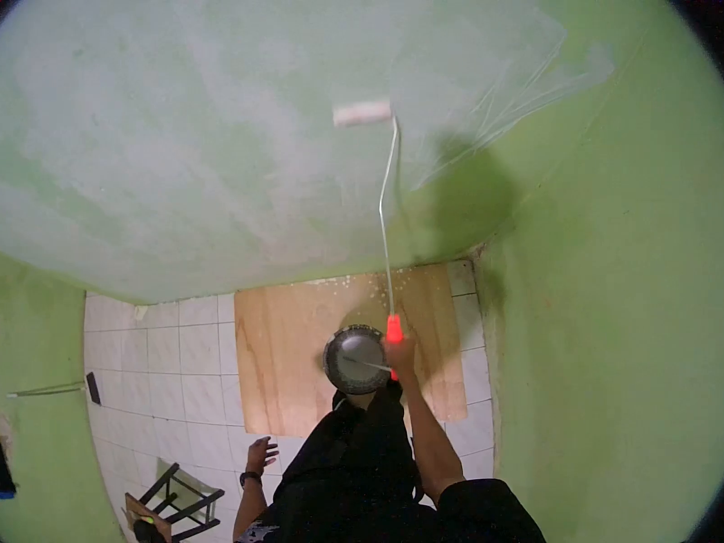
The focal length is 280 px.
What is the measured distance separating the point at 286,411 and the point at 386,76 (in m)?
1.506

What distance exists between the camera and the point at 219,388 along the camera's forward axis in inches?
52.99

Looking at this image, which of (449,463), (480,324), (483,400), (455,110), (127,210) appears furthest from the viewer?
(480,324)

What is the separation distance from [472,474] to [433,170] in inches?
57.51

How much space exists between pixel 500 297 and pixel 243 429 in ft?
5.047

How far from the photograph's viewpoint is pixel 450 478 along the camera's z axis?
0.359 meters

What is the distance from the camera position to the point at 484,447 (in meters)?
1.192

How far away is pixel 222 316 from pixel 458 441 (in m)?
1.512

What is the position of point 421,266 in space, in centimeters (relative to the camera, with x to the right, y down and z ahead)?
(34.1, -3.1, 157.4)

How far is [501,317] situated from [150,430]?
89.94 inches

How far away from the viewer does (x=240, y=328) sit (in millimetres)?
1461

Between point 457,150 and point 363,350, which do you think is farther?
point 363,350

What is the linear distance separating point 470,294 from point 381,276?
0.512 m

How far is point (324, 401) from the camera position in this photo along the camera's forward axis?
1.340 metres

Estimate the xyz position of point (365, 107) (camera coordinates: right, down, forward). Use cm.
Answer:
(1.1, -32.0, 47.7)

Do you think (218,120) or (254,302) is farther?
(254,302)

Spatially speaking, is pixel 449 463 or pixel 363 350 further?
pixel 363 350

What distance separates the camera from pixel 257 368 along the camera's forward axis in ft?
4.543

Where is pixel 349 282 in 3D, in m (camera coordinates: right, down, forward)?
(-0.068, 0.058, 1.532)

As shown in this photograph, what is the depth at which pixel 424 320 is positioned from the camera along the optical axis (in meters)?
1.446

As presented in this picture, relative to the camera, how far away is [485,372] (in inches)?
52.52

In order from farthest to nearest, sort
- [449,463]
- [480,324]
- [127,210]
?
1. [480,324]
2. [127,210]
3. [449,463]

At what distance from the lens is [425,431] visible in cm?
45.6
